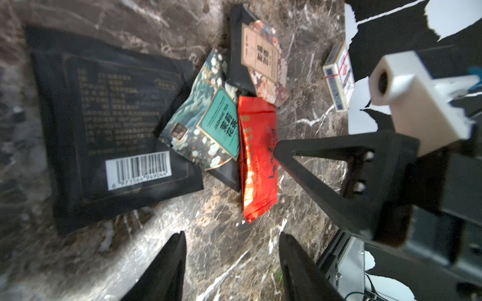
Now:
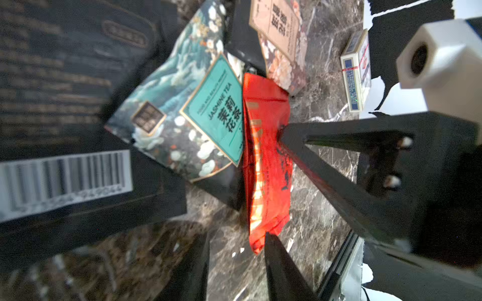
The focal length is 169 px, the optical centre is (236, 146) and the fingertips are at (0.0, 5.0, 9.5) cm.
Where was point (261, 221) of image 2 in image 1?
[252, 200]
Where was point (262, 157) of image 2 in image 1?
[252, 154]
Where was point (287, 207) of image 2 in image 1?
[274, 191]
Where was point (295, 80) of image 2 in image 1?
[279, 95]
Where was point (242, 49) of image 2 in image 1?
[237, 80]
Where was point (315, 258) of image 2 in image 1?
[309, 238]
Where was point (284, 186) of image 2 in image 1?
[270, 176]
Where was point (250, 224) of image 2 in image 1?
[244, 201]
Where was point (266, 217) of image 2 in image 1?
[256, 197]
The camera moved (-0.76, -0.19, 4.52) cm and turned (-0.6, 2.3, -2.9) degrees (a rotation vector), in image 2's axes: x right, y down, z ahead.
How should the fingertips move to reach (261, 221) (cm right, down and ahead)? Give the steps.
Match in image 1: (252, 200)
Lens distortion: small
Corrected for the turn = (252, 200) rotated by (0.6, -2.3, 2.9) degrees = (242, 198)
Shift in y = 198 − 221 = -23 px
Pixels from centre = 198 − 146 = 52 px
Depth = (focal length × move down − pixels from centre × move ahead) / shift = (169 × (-0.19) − 52 × 4.52) / (-23) = (-32.11 − 235.04) / (-23) = -267.15 / (-23) = 11.6 cm
Right of the camera ≈ 1.7 cm
Down from the camera ≈ 4.9 cm
Offset = (right, down, depth) − fingertips = (1.7, 4.9, 11.6) − (0.0, 5.0, 9.5) = (1.7, -0.1, 2.1) cm
Between the fingers? no
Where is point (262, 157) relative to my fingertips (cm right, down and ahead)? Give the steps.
Match in image 1: (252, 154)
Lens distortion: small
Corrected for the turn = (252, 154) rotated by (0.6, -2.3, 2.9) degrees = (245, 153)
Shift in x = 245 − 262 = -17 px
Pixels from centre = 245 − 236 = 9 px
Depth = (focal length × move right − pixels from centre × move ahead) / shift = (169 × (-0.76) − 9 × 4.52) / (-17) = (-128.44 − 40.68) / (-17) = -169.12 / (-17) = 9.9 cm
Right of the camera = (x − centre x) × depth / focal length = (262 − 236) × 9.9 / 169 = 1.5 cm
Down from the camera = (y − centre y) × depth / focal length = (157 − 146) × 9.9 / 169 = 0.6 cm
Offset = (right, down, depth) − fingertips = (1.5, 0.6, 9.9) − (0.0, 5.0, 9.5) = (1.5, -4.4, 0.4) cm
Between the fingers? no
